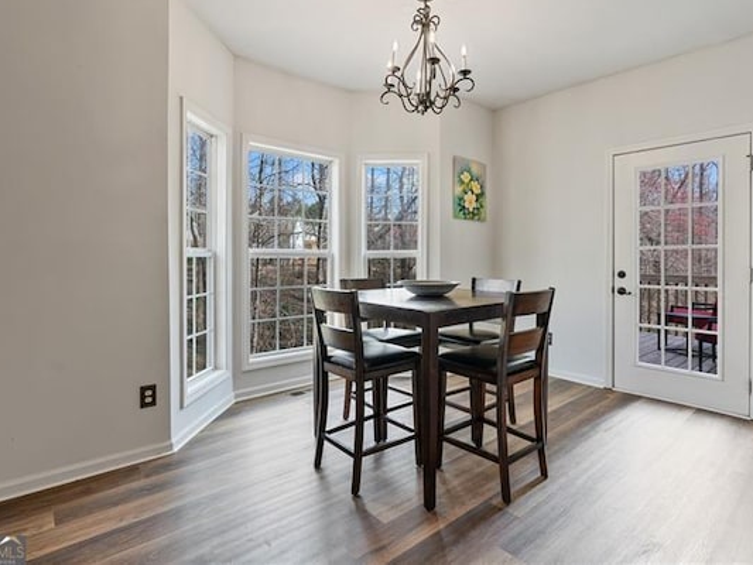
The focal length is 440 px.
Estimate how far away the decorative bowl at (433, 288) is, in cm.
248.4
